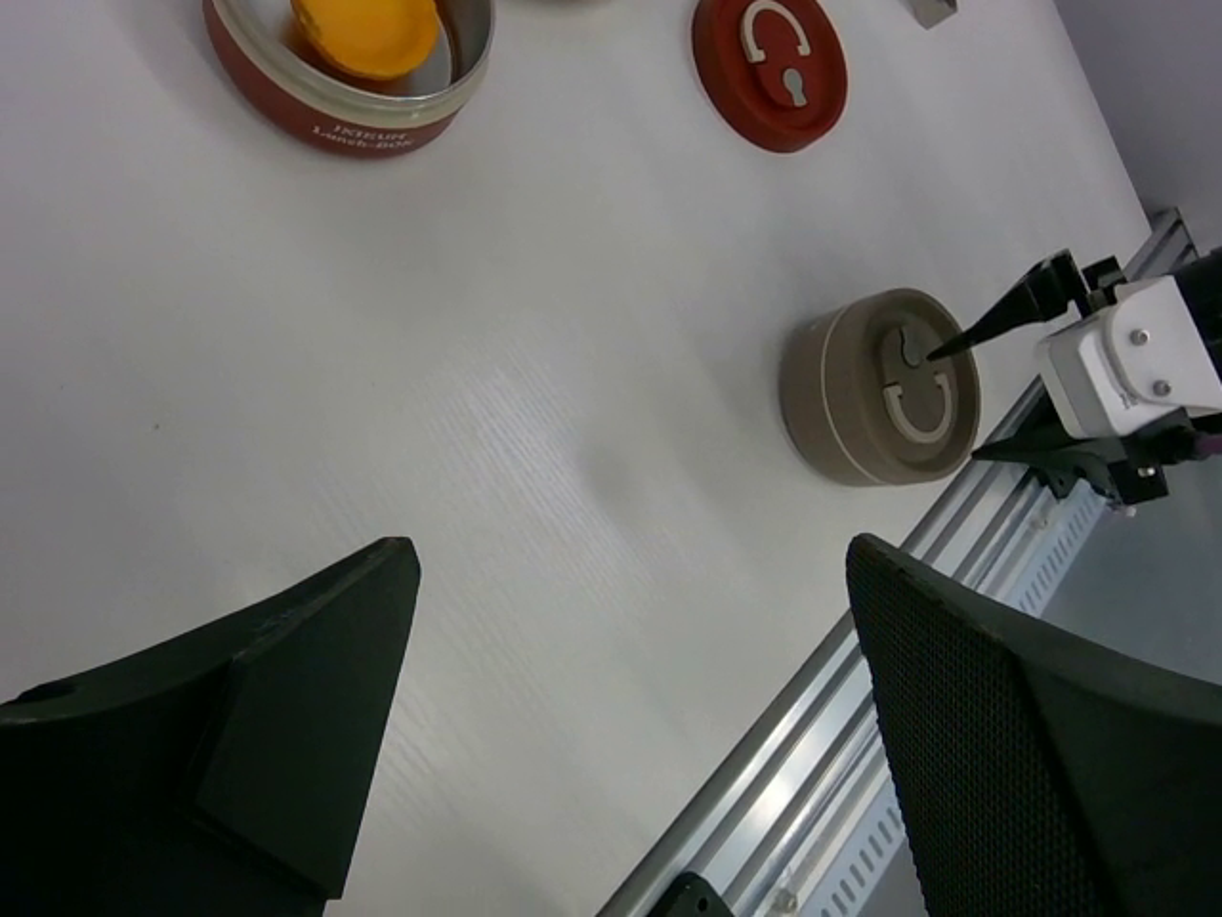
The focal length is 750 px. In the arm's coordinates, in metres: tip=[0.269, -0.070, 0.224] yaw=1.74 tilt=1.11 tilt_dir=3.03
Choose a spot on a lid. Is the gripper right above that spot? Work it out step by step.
Lid: at (770, 56)
Where the gripper would land: (398, 573)
Offset right in the image: about 0.209 m
Offset up in the image: about 0.323 m
Image right, in the arm's axes = (cos(yaw), sin(yaw)) = (cos(1.74), sin(1.74)) = (-0.168, 0.986)
Image up, in the arm's axes = (-sin(yaw), cos(yaw)) = (-0.986, -0.168)
Move = offset right * image right + offset up * image up = 0.209 * (-0.168, 0.986) + 0.323 * (-0.986, -0.168) = (-0.354, 0.152) m
Target = tip + move = (0.269, -0.070) + (-0.354, 0.152) = (-0.085, 0.082) m
Length of the move = sqrt((-0.354)^2 + 0.152^2) = 0.385 m
Lined up (within 0.02 m)? 0.385 >= 0.02, so no
